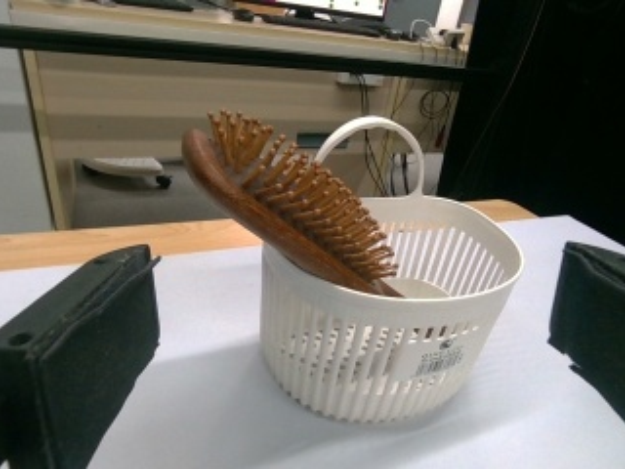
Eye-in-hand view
range the white slotted basket at (469,262) to the desk at (188,88): 1.2 m
camera-to-white slotted basket at (469,262) distance: 0.3 m
the desk at (188,88) z distance from camera: 1.3 m
the surface at (608,135)–the brown wooden hairbrush at (290,200) distance: 1.5 m
additional distance the surface at (553,38) beyond the brown wooden hairbrush at (290,200): 1.1 m
the surface at (280,34) distance from lens: 1.3 m
